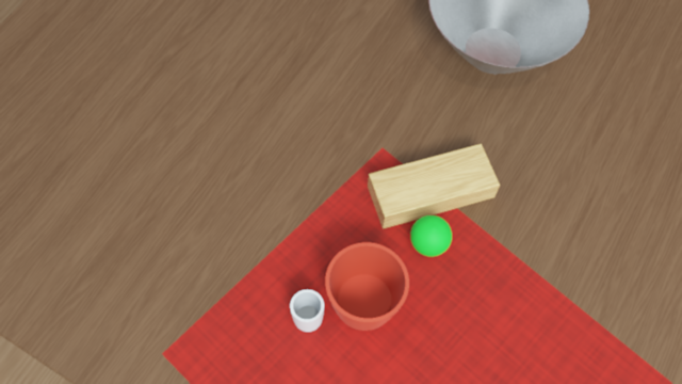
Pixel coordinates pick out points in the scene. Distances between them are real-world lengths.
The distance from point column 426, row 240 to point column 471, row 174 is 0.096 m.
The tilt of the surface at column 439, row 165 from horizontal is 0°.
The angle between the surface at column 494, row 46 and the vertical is 90°.
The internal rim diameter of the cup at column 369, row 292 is 0.073 m.
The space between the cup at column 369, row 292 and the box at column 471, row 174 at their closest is 0.047 m.
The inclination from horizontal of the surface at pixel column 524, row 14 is 56°.
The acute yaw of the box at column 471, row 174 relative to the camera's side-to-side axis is 17°.
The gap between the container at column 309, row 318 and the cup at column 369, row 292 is 0.006 m.
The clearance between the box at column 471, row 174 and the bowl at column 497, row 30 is 0.082 m.
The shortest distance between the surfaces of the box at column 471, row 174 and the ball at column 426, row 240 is 0.009 m.
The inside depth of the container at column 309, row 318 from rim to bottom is 0.037 m.
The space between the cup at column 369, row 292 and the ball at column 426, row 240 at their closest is 0.037 m.
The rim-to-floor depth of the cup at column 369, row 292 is 0.057 m.
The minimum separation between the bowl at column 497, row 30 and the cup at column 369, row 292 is 0.228 m.
